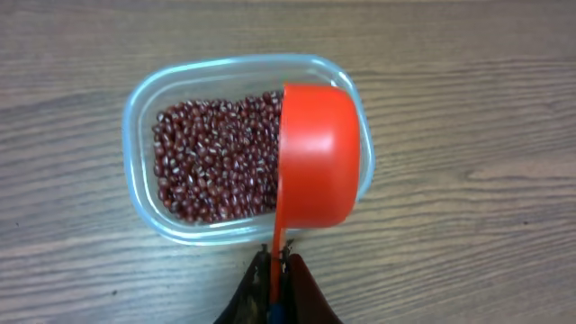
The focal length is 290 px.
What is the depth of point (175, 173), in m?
0.20
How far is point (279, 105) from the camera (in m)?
0.23
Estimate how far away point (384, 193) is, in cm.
27.7
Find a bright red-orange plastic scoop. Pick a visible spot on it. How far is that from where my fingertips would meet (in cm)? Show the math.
Where the fingertips would meet: pixel (285, 267), depth ≈ 9.5 cm
Bright red-orange plastic scoop: pixel (319, 153), depth ≈ 9.5 cm
Forward = object depth - fingertip depth = 9.5 - 9.5 = 0.0 cm
Right of the fingertips ≈ 1.1 cm
Down from the fingertips ≈ -3.7 cm
Total distance = sqrt(forward^2 + right^2 + down^2) = sqrt(0.0^2 + 1.1^2 + (-3.7)^2) = 3.9 cm
